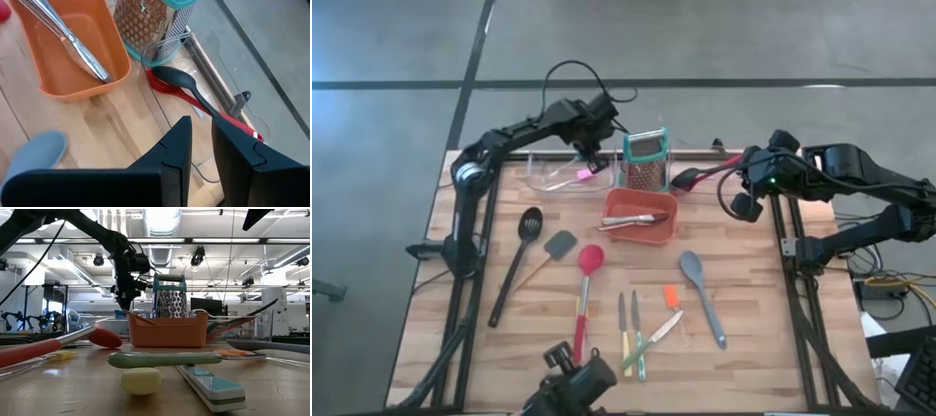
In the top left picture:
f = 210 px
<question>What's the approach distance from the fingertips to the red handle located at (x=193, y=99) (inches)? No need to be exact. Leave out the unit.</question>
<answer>11</answer>
